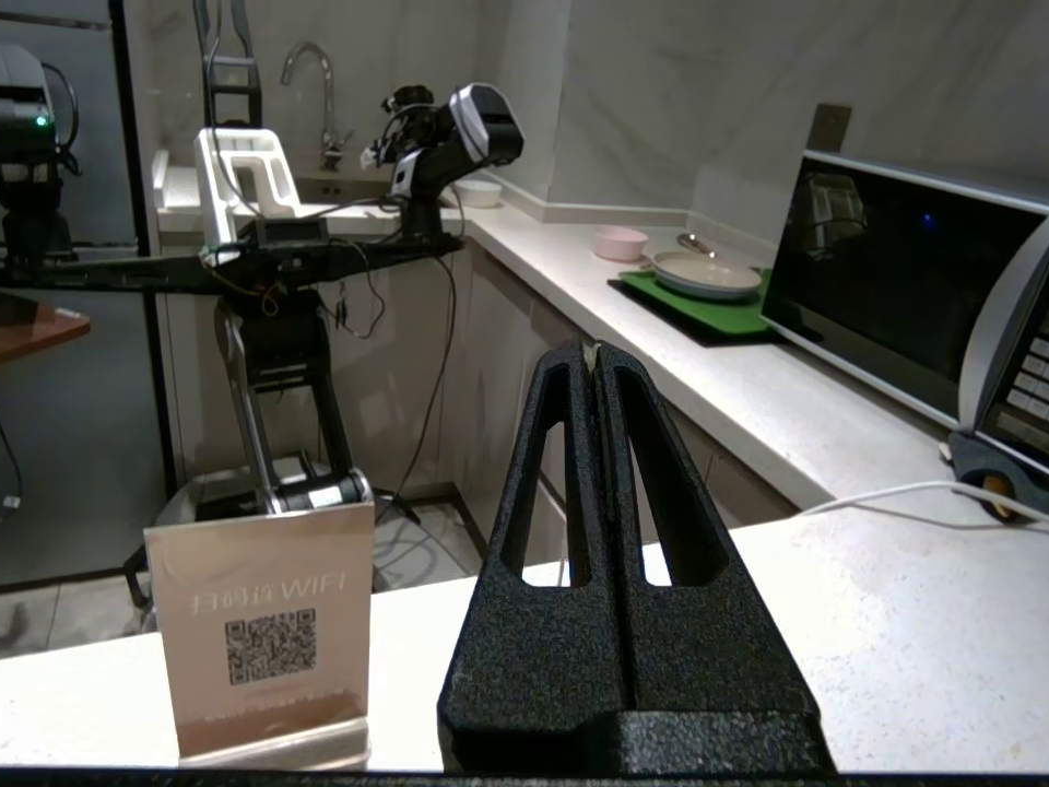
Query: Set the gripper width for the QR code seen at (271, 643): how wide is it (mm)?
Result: 43
